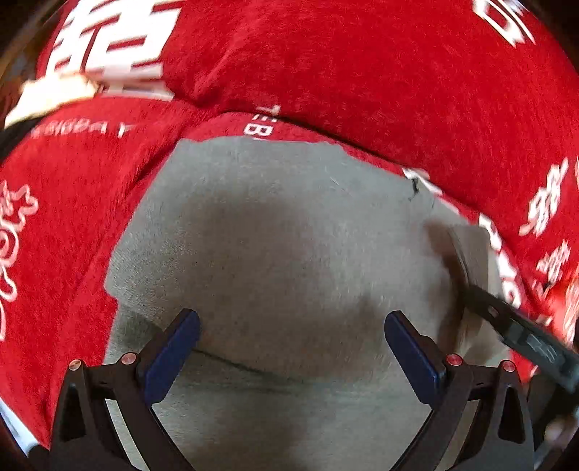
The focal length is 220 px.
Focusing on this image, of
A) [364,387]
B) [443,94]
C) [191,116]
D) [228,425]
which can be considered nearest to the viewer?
[228,425]

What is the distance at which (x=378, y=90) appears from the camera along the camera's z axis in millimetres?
186

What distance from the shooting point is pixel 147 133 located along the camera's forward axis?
207mm

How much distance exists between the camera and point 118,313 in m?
0.098

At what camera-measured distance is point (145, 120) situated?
0.215 metres

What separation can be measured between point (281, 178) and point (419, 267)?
0.149 meters

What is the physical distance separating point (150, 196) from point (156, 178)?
21 millimetres

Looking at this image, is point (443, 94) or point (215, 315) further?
point (443, 94)

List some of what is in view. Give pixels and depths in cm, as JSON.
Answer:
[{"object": "small grey garment", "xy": [282, 246], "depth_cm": 14.9}, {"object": "red plush cover", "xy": [344, 73], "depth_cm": 17.9}]

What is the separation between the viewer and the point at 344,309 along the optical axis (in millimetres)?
136

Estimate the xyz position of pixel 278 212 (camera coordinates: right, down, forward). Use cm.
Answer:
(-0.9, -2.5, 16.5)

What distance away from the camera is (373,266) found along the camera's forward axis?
16.4cm

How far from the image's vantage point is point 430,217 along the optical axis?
0.769 feet

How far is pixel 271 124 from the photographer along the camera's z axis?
25.0 cm

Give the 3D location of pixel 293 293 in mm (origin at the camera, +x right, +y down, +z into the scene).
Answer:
(2, 28, 132)

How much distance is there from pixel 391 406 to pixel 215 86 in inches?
14.52

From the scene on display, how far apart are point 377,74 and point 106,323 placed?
1.070 feet
